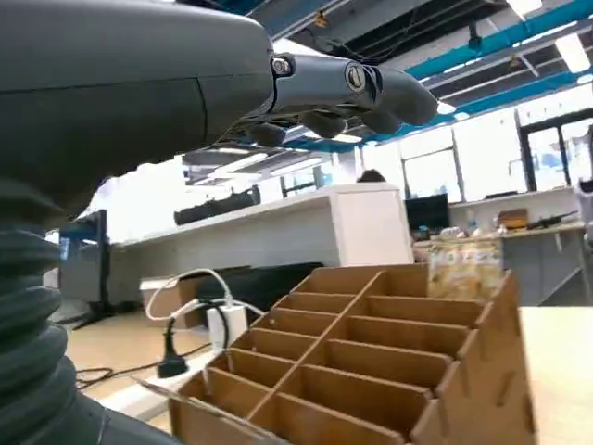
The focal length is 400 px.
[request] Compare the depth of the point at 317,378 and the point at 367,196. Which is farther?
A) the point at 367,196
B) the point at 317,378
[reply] A) the point at 367,196
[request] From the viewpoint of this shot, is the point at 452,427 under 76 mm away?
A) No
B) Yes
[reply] A) No
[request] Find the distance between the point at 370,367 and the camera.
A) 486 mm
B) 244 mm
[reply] B) 244 mm
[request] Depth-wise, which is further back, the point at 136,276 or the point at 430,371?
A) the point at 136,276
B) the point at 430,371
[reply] A) the point at 136,276
